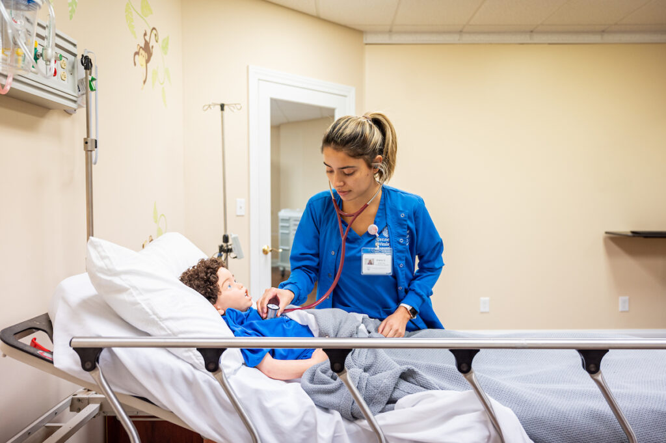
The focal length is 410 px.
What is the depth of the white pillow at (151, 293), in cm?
88.9
